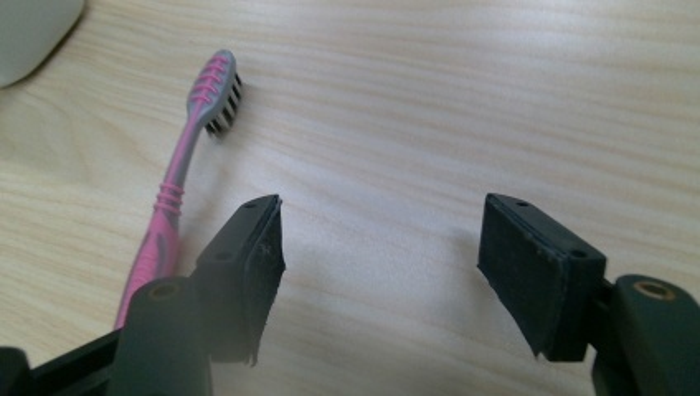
camera-to-spot at pixel (80, 114) distance	15.3 cm
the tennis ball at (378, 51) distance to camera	can't see any tennis ball
